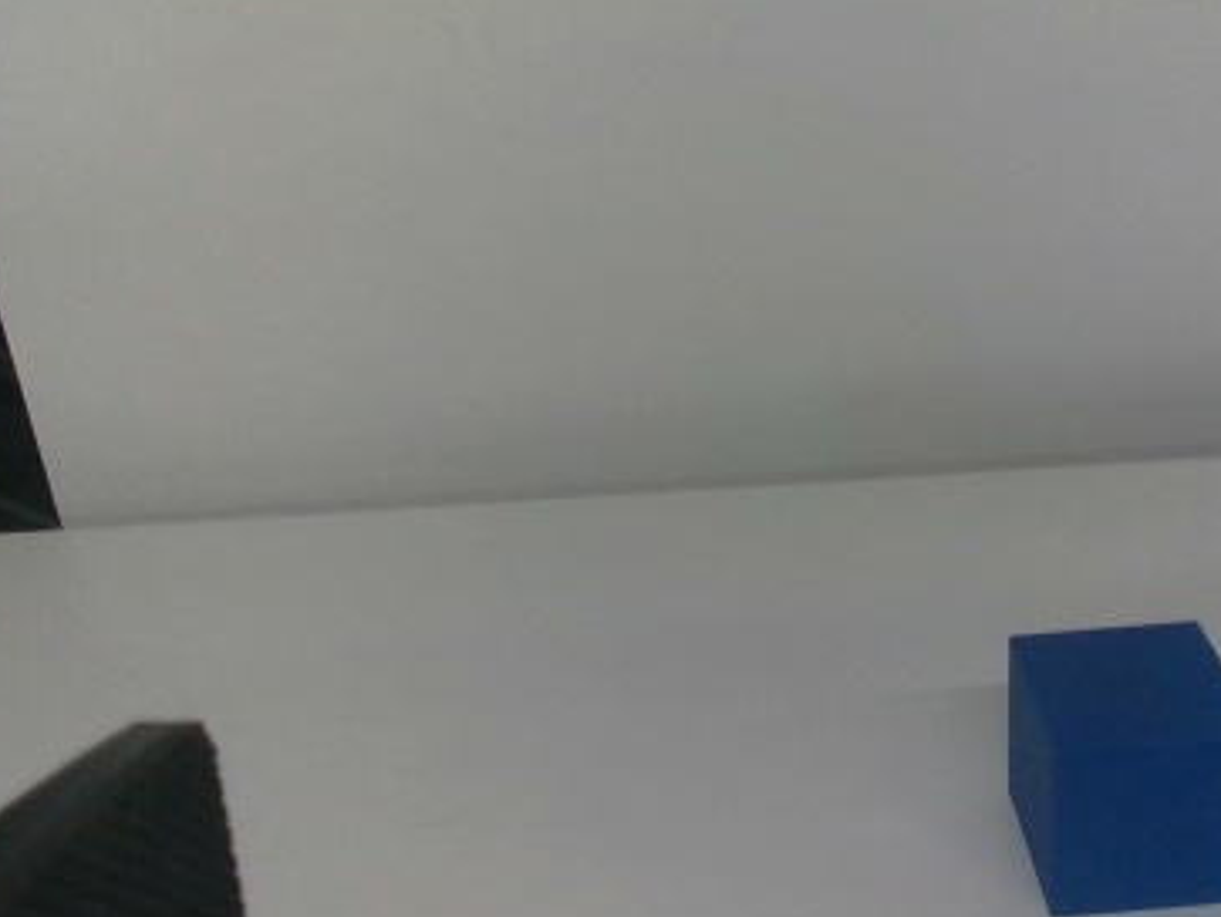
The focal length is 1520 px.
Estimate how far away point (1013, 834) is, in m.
0.40
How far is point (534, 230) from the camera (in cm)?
59.5
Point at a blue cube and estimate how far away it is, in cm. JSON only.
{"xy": [1134, 763], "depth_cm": 35.6}
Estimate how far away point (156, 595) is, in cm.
54.7
